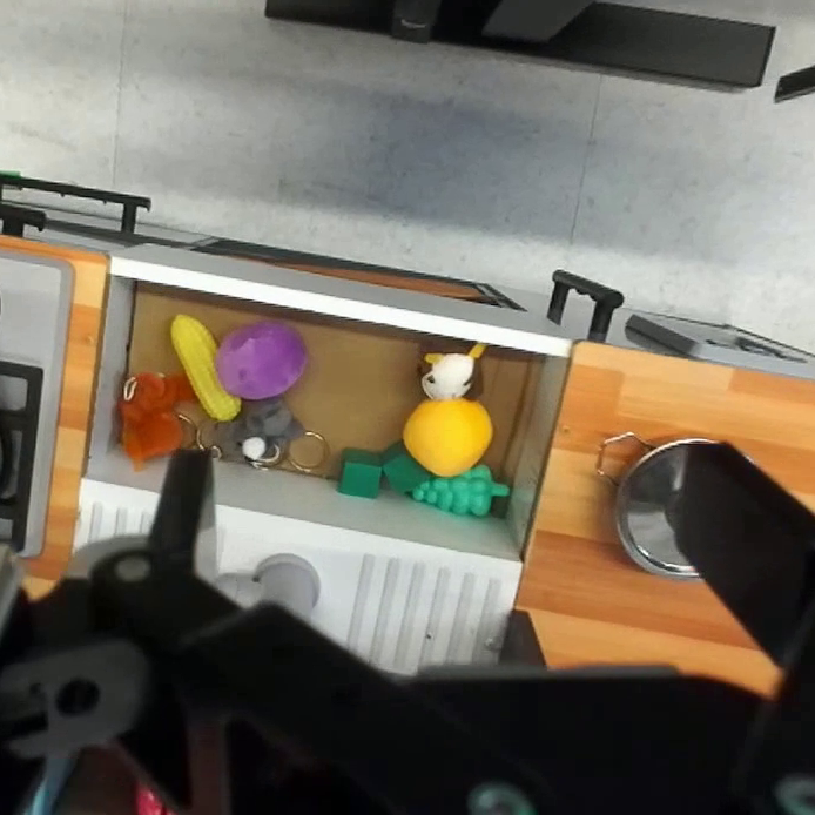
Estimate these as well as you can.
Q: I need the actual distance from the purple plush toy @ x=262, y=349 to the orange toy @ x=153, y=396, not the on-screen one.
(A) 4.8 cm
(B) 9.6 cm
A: (B) 9.6 cm
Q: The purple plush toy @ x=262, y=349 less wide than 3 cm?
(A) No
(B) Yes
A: (A) No
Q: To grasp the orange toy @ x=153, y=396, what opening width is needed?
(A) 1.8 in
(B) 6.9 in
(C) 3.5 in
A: (A) 1.8 in
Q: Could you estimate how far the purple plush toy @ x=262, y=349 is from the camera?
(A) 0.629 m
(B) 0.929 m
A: (A) 0.629 m
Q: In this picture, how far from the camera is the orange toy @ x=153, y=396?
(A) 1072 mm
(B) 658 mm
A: (B) 658 mm
